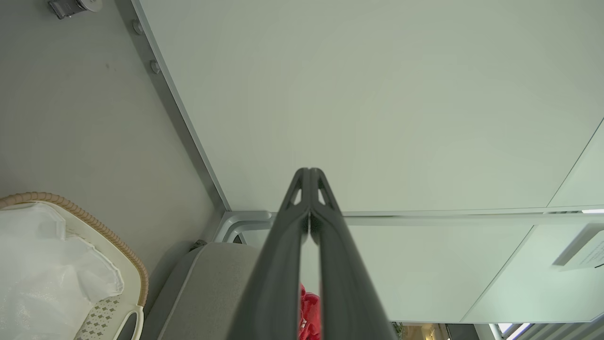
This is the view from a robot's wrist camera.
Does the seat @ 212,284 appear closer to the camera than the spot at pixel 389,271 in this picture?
Yes.

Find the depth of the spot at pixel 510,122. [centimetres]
Approximately 59.5 centimetres.

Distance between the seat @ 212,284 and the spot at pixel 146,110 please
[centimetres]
About 53.1 centimetres apart.

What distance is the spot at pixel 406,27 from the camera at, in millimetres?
Maybe 510 millimetres.

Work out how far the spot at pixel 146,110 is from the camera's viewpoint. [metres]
I'd say 0.645 metres.

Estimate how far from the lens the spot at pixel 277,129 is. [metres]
Depth: 0.692 metres.

